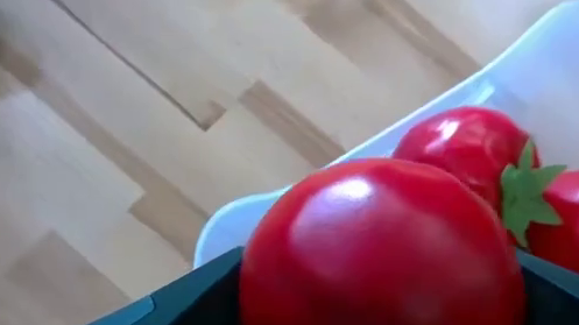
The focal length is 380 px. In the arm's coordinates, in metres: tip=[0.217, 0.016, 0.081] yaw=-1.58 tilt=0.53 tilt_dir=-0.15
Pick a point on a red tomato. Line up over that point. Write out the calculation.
Red tomato: pixel (381, 285)
Spot straight below the gripper: (382, 270)
Error right in the picture ~ -0.006 m
Error up in the picture ~ -0.003 m
Picture right, in the arm's axes = (cos(yaw), sin(yaw)) = (cos(-1.58), sin(-1.58)) = (-0.009, -1.000)
Picture up, in the arm's axes = (-sin(yaw), cos(yaw)) = (1.000, -0.009)
Move = error right * picture right + error up * picture up = -0.006 * (-0.009, -1.000) + (-0.003) * (1.000, -0.009) = (-0.003, 0.006) m
Goal = tip + move = (0.217, 0.016) + (-0.003, 0.006) = (0.214, 0.022) m
Distance to move = sqrt((-0.003)**2 + 0.006**2) = 0.007 m
Lined up already (within 0.02 m)? 0.007 < 0.02, so yes
